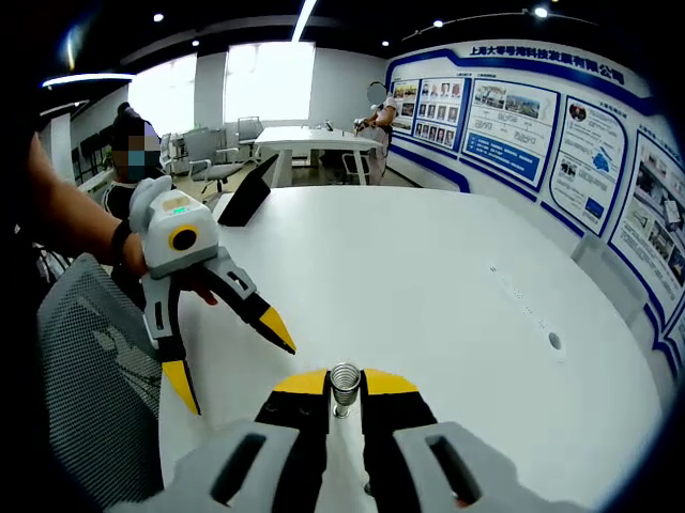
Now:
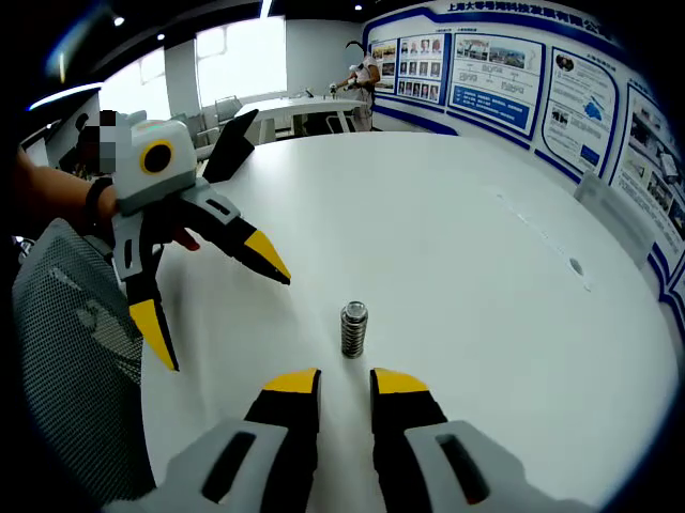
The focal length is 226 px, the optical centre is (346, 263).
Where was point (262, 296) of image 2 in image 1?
[269, 356]
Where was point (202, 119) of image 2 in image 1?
[223, 134]
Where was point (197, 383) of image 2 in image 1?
[210, 417]
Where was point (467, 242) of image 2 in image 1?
[450, 321]
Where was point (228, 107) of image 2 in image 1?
[250, 127]
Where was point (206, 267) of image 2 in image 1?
[220, 320]
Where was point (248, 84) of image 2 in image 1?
[272, 107]
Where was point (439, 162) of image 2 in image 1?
[441, 229]
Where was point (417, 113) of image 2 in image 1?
[432, 157]
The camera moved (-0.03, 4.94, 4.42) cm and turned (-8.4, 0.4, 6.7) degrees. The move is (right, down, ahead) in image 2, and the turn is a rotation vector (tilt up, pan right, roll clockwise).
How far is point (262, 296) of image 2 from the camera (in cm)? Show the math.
Same point in image 1: (269, 356)
Lens distortion: too large to triangulate
Estimated depth ≈ 19.7 cm
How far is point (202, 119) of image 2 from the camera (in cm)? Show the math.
Same point in image 1: (223, 134)
Lens distortion: too large to triangulate
Estimated depth ≈ 291.1 cm
